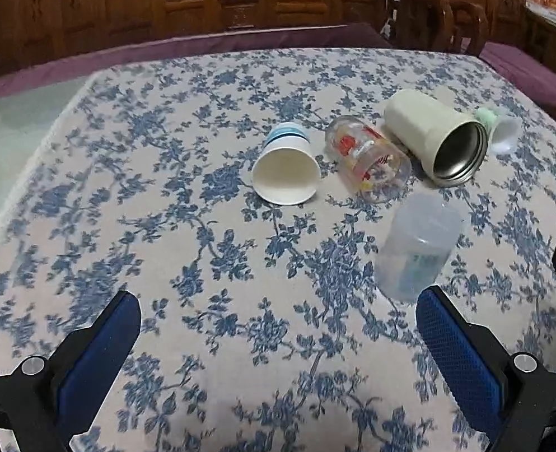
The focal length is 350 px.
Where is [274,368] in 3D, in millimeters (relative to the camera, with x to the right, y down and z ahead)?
(-3, 112, 252)

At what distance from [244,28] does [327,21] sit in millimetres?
344

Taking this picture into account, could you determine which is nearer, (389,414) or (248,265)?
(389,414)

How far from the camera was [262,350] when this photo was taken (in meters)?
0.263

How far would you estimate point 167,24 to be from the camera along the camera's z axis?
1169mm

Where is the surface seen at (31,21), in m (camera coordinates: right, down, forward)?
(-1.133, -0.896, 1.051)

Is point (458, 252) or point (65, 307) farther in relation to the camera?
point (458, 252)

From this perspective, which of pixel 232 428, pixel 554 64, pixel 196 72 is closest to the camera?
pixel 232 428

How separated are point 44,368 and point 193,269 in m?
0.252

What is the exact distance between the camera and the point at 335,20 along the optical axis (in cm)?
121.1

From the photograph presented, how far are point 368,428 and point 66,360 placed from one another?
8.62 inches

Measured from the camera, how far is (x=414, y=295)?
0.912 feet

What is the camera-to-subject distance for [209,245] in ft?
1.106

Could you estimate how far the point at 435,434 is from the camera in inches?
8.09

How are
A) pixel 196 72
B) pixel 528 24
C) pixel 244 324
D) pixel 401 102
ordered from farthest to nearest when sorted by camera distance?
pixel 528 24
pixel 196 72
pixel 401 102
pixel 244 324

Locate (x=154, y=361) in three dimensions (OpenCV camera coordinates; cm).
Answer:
(-10.0, 11.2, 25.4)

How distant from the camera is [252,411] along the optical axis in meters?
0.229

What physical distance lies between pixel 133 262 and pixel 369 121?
38.2cm

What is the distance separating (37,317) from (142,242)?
14.0 centimetres

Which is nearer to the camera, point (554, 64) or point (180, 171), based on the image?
point (180, 171)

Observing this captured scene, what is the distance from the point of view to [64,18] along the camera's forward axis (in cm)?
108.0

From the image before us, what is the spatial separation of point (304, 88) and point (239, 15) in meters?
0.873

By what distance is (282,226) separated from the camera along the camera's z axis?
352mm
